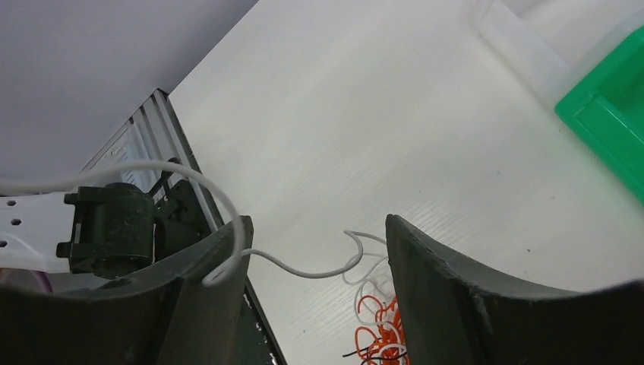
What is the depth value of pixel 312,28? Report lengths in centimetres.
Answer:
44.0
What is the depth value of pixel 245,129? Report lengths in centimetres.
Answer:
44.4
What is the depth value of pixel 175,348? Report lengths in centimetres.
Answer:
7.2
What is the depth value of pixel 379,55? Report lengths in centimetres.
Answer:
37.8
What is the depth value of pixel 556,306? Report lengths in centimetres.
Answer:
4.3
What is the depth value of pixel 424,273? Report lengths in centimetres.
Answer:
9.4
